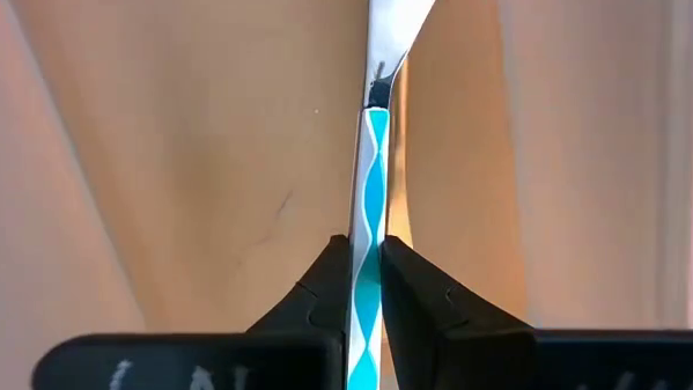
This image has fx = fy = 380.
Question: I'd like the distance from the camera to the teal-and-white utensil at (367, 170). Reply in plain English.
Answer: 10.4 cm from the camera.

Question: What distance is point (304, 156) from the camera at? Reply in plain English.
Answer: Depth: 14.9 cm.

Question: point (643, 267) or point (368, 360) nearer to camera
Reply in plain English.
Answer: Point (368, 360) is nearer.

